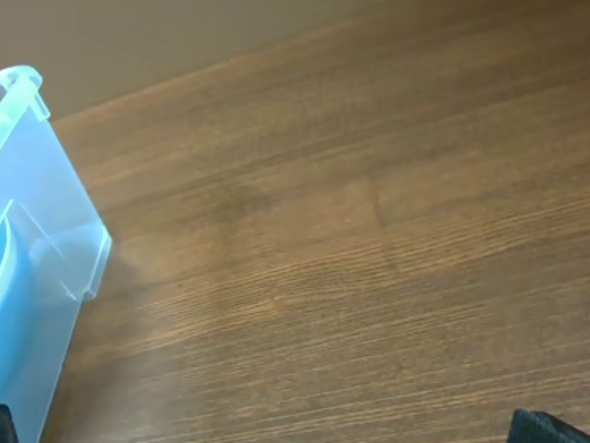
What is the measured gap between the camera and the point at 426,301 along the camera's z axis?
27.7cm

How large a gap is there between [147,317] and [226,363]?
7.3cm

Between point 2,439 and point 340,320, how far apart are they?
0.212 meters

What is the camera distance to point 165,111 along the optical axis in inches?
21.00

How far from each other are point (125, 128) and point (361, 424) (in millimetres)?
408

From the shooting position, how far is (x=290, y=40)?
0.575 m

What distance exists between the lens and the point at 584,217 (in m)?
0.290

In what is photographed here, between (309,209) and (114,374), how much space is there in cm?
16.5

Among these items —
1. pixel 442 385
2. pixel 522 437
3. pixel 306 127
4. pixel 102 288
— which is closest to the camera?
pixel 522 437

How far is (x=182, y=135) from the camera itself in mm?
486

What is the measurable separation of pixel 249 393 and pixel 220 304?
0.220 ft

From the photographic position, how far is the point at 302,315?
292 mm

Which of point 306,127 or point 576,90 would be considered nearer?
point 576,90

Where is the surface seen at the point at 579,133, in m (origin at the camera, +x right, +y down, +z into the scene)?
(0.185, -0.057, 0.341)

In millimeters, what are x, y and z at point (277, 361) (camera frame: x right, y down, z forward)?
(-10, 75, 273)

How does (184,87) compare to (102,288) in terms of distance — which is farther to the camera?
(184,87)

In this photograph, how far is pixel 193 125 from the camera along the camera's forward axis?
0.493 meters

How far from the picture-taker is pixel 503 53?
43.7cm

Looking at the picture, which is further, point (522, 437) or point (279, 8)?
point (279, 8)

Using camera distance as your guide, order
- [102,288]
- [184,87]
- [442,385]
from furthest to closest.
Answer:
[184,87] → [102,288] → [442,385]

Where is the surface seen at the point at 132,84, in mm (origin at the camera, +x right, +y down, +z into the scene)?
(-191, -159, 598)

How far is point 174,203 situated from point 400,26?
296mm

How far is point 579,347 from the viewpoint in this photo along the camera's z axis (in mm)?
236
